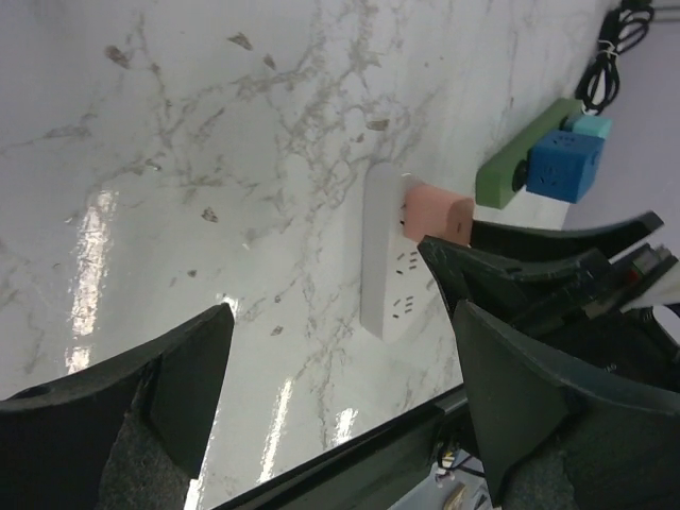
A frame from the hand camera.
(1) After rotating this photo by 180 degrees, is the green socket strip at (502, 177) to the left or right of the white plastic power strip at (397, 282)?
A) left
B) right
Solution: A
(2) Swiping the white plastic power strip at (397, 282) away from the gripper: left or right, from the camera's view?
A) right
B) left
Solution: A
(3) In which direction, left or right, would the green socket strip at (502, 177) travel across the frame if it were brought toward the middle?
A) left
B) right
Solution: A
